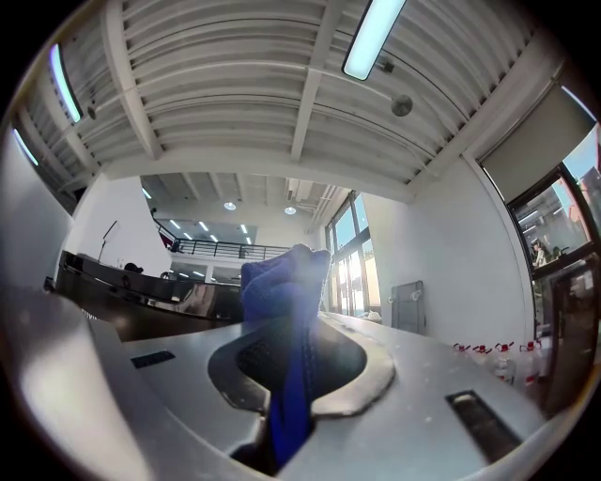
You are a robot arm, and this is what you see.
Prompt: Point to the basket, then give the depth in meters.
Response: I can't find the basket in this picture.

